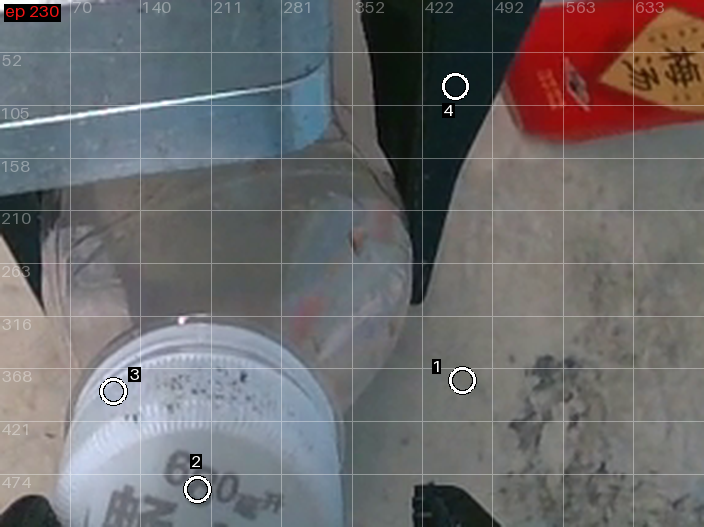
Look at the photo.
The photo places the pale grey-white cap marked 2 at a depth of 10cm.
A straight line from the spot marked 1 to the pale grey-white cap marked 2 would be 34cm long.
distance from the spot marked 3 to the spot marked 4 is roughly 9cm
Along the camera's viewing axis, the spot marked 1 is 43cm out.
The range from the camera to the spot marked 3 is 10cm.
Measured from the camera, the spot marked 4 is 16cm away.
